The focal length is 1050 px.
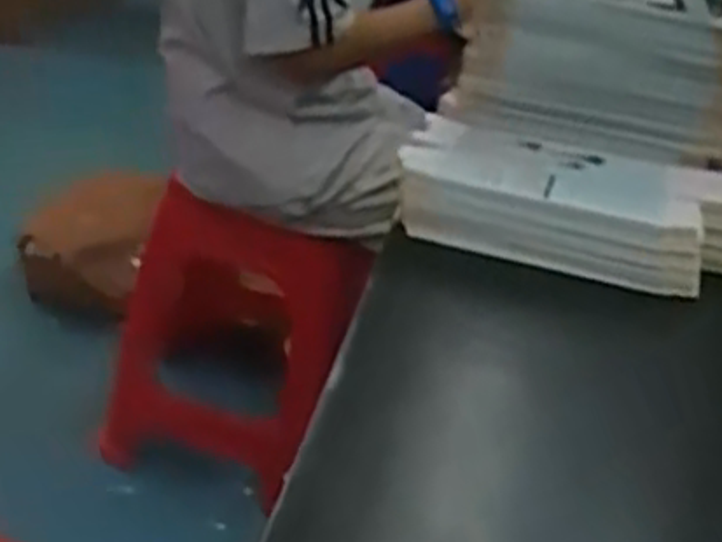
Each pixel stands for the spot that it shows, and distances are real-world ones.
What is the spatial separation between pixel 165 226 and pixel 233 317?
179mm

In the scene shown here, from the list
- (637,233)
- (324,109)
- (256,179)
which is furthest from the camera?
(256,179)

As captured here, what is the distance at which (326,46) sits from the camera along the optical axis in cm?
107.2

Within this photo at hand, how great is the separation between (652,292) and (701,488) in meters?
0.14

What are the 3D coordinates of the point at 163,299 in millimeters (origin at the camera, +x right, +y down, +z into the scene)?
(-288, 42, 1520)

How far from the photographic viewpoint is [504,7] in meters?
0.82

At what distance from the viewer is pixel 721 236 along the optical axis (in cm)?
74.5

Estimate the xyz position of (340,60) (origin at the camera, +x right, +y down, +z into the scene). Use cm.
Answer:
(-2.3, -22.7, 113.0)

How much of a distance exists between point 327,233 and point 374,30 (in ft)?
0.88

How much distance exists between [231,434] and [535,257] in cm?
75.6

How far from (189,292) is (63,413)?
0.39 m

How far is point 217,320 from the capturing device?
1.51m

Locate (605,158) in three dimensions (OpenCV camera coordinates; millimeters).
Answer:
(180, -83, 786)

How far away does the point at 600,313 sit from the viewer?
755 mm

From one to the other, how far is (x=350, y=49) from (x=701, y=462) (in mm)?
577

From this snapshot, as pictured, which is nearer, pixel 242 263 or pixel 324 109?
pixel 324 109

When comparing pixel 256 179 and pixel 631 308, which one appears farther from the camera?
pixel 256 179

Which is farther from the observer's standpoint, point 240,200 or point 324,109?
point 240,200

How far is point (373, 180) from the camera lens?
3.973 feet

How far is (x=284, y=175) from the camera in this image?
1.30m

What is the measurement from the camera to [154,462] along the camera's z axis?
145.5 cm

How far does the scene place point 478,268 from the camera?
2.539 feet

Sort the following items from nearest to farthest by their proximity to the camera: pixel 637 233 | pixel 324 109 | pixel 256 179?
pixel 637 233 → pixel 324 109 → pixel 256 179
